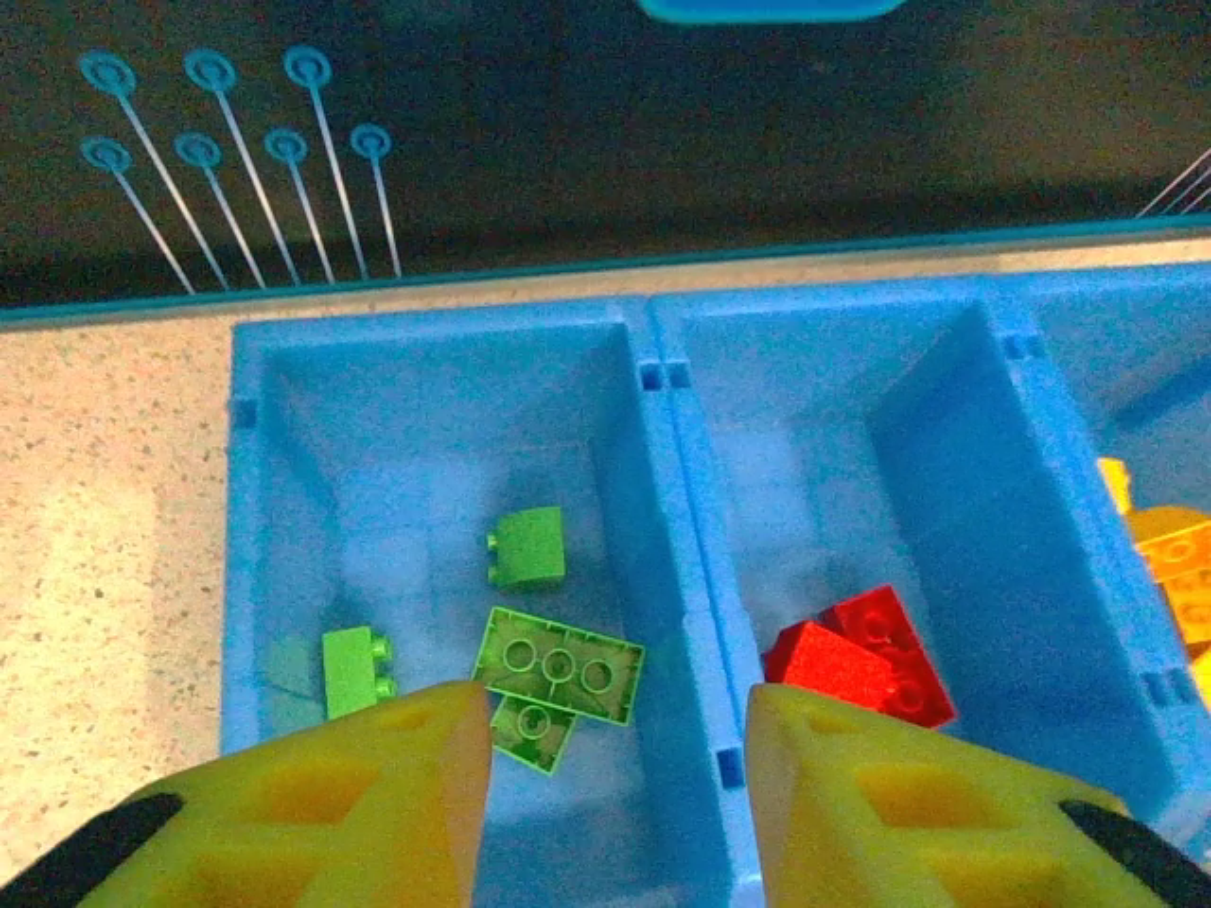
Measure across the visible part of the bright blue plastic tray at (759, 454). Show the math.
True size ≈ 31.3 cm
Edges: (227, 623), (1145, 576)
Size in pixels = sqrt((1145 - 227)^2 + (623 - 576)^2) = 919 px
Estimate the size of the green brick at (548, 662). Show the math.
True size ≈ 6.6 cm
Edges: (481, 645), (636, 686)
Size in pixels = sqrt((636 - 481)^2 + (686 - 645)^2) = 160 px
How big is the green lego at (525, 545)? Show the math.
True size ≈ 3.4 cm
Edges: (523, 512), (528, 589)
Size in pixels = sqrt((528 - 523)^2 + (589 - 512)^2) = 77 px
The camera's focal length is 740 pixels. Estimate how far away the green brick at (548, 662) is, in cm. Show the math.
Depth = focal length * true size / size in pixels = 740 * 6.6 / 160 = 30.5 cm
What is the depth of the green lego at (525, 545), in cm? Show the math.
Depth = focal length * true size / size in pixels = 740 * 3.4 / 77 = 32.7 cm
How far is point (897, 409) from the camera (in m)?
0.37
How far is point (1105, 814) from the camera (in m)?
0.06
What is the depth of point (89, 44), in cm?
27.0
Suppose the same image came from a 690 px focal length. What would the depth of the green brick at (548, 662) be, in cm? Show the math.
Depth = focal length * true size / size in pixels = 690 * 6.6 / 160 = 28.5 cm
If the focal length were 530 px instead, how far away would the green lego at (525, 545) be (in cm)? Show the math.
Depth = focal length * true size / size in pixels = 530 * 3.4 / 77 = 23.4 cm
